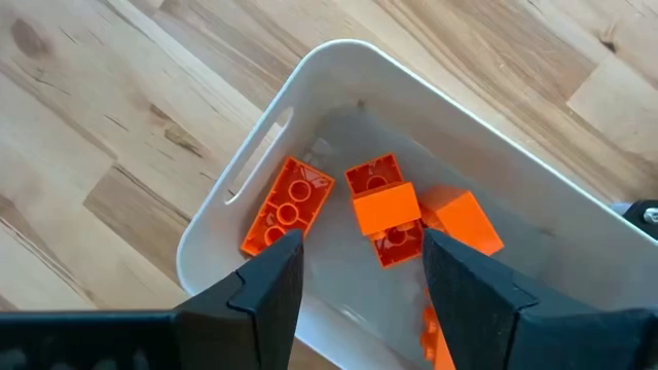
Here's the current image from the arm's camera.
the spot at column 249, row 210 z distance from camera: 21 cm.
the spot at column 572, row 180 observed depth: 22 cm.
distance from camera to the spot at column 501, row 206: 22 cm.
